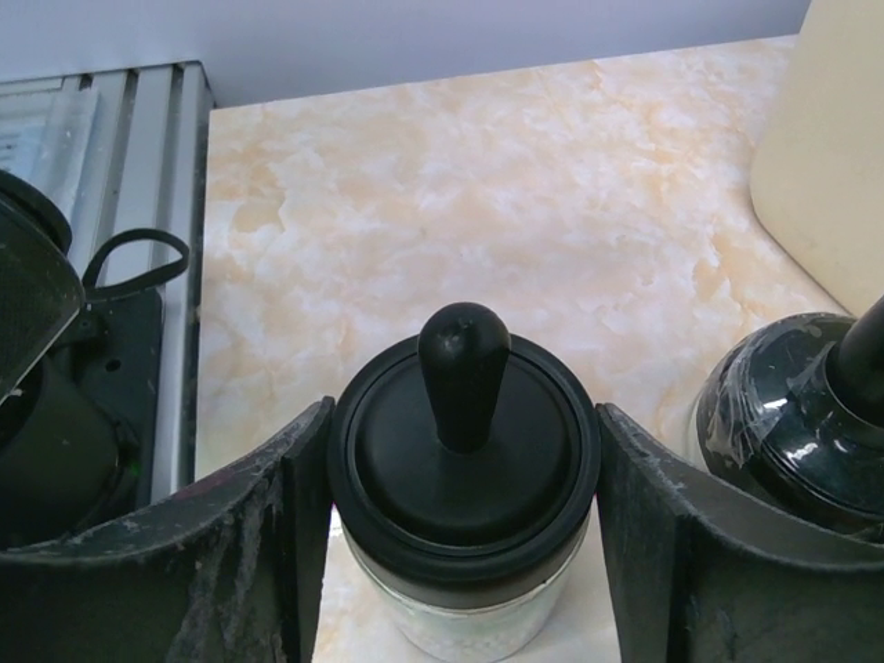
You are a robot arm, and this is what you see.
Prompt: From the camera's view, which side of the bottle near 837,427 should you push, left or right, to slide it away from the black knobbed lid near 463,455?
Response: left

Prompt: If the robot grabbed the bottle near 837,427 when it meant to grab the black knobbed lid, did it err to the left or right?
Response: right

